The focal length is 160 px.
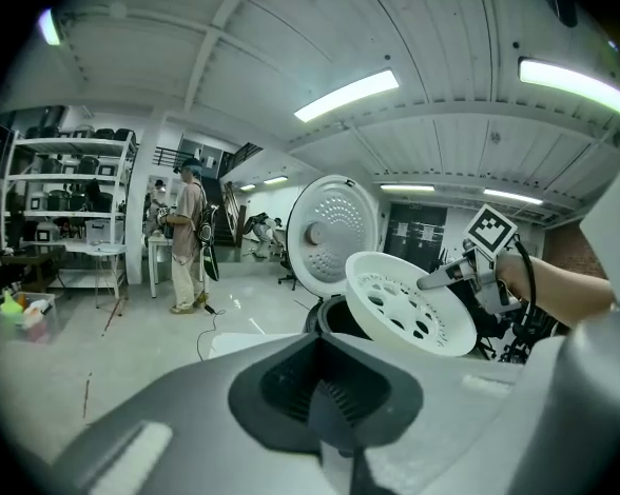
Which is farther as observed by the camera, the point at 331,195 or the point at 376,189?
the point at 376,189

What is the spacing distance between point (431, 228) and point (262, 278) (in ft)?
16.221

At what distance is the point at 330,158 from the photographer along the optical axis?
3.336 meters

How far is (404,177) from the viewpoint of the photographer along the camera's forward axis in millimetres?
3158

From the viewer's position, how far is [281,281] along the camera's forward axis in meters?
3.000

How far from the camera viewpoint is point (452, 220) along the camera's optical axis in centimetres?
365.0

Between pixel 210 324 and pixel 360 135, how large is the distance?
129.31 inches

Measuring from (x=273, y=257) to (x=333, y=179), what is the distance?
3.920 meters

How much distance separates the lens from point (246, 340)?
0.423 metres

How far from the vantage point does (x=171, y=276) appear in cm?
214.3

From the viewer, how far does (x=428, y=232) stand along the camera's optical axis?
13.760 feet

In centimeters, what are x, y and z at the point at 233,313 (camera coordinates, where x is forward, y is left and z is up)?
(173.7, 92.8, -78.7)

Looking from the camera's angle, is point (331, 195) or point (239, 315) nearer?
point (331, 195)

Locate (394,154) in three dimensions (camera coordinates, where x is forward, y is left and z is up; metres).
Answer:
(2.555, -1.578, 1.783)

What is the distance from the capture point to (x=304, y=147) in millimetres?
2749

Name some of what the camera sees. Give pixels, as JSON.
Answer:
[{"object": "cooker", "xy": [331, 318]}, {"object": "tray", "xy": [410, 304]}, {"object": "person", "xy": [189, 236]}]

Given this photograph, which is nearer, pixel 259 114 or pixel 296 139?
pixel 259 114

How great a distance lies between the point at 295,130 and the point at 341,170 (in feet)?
4.952
